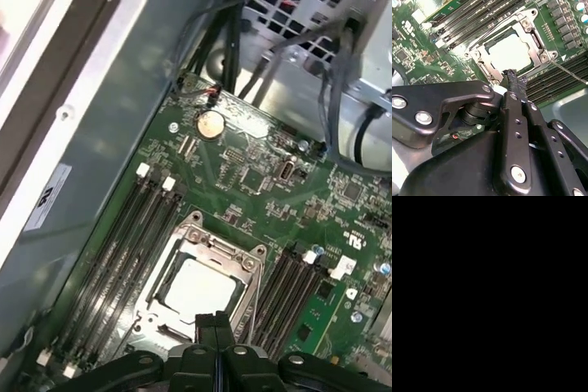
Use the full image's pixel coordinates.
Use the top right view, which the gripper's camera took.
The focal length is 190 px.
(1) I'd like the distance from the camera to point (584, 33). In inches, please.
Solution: 8.1 inches
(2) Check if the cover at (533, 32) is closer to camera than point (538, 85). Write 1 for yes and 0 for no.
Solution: 1
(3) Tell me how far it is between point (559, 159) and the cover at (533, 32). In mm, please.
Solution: 171 millimetres
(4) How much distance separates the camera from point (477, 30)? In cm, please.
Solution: 21.6 centimetres
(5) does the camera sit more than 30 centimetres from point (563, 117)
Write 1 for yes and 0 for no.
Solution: 0
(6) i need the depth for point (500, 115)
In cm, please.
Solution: 10.2 centimetres
